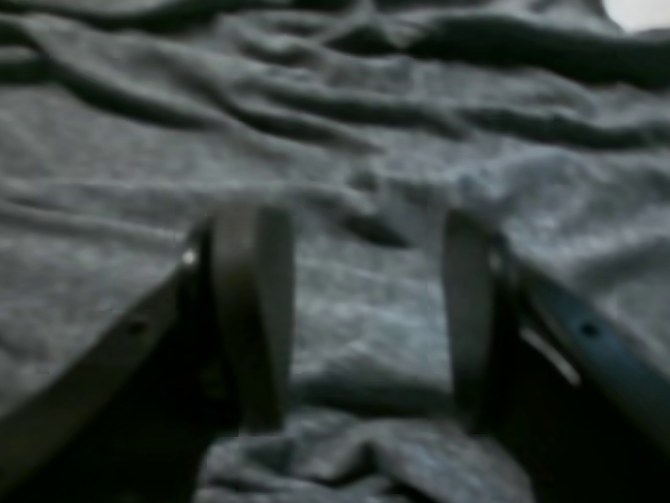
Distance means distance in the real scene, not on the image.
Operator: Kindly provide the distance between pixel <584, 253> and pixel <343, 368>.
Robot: ~115mm
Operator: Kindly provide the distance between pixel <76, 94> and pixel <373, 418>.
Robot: ~198mm
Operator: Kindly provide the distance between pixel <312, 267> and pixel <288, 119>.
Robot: ~75mm
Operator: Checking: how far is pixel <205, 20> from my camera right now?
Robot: ~278mm
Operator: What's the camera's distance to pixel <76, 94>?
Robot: ~260mm
